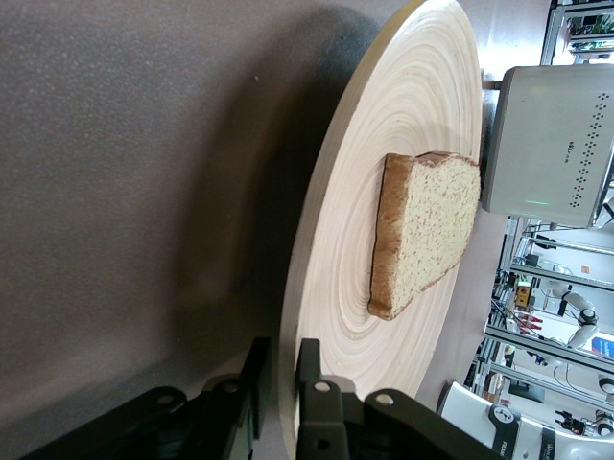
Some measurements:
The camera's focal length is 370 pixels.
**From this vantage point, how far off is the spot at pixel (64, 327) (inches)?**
4.3 in, roughly.

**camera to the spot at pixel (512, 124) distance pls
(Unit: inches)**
The depth is 23.2 in.

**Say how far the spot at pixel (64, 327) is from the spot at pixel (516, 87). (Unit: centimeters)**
I'd say 66.2 cm.

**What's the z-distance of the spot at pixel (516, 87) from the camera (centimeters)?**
57.4 cm or so.

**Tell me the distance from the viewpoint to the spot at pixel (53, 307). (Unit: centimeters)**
It's about 10.5 cm away.

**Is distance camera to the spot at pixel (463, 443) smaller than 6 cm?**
no

